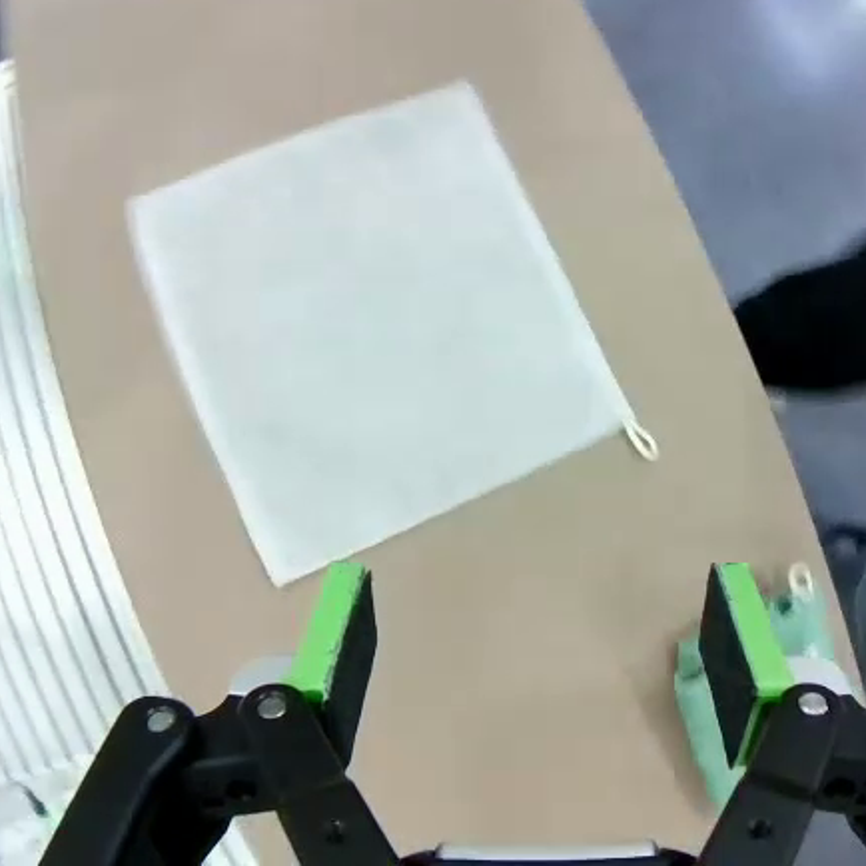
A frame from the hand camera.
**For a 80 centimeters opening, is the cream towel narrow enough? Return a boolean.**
true

